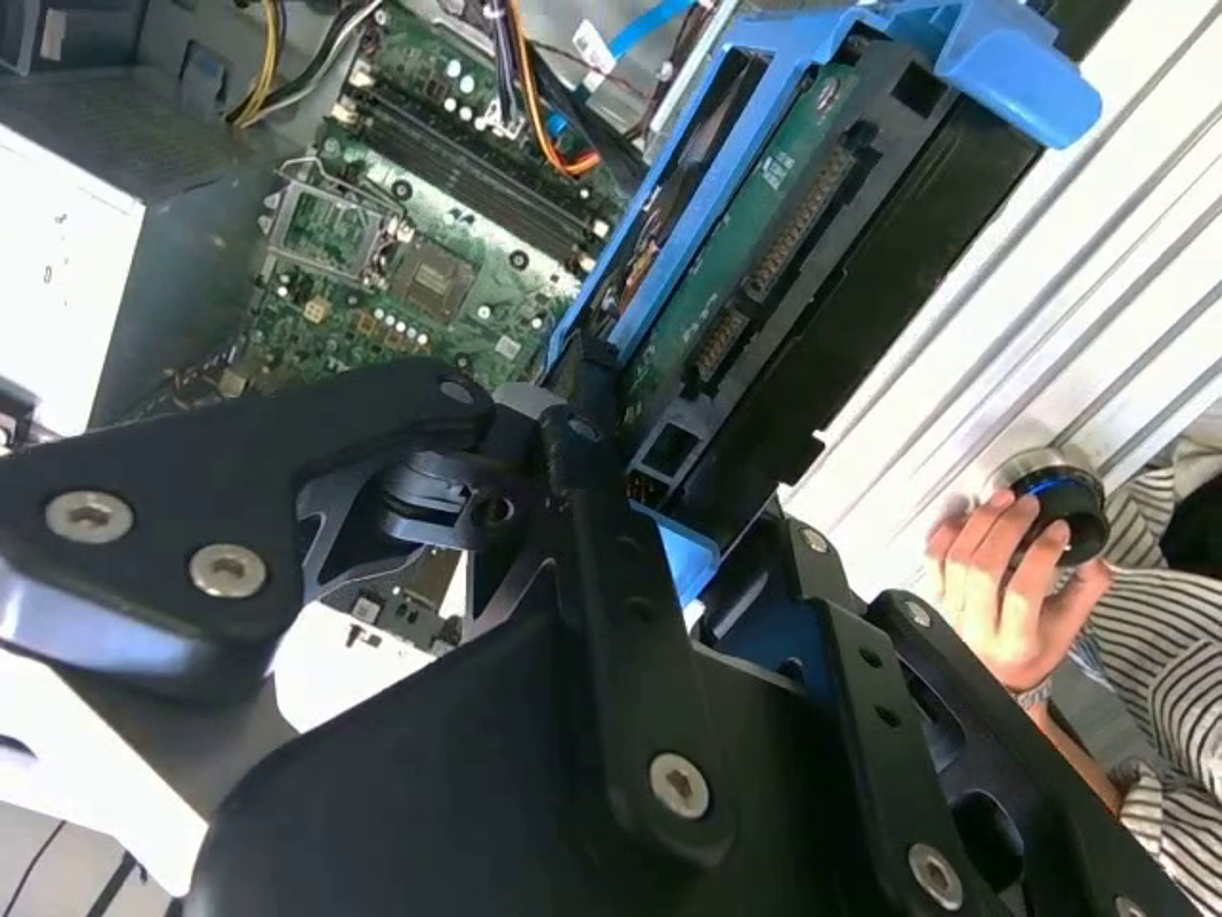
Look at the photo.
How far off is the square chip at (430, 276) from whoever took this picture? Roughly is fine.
It's about 0.45m away.
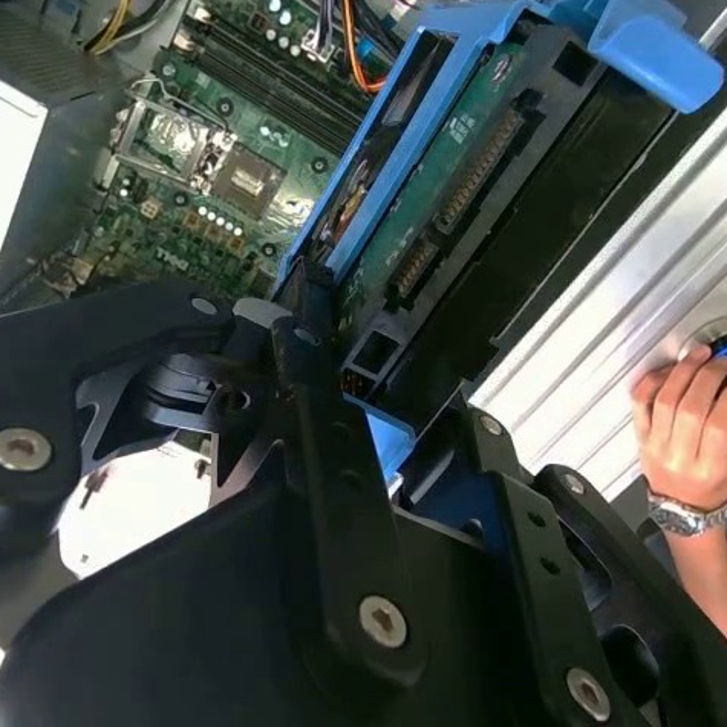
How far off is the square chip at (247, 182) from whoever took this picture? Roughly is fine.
It's about 0.44m away.
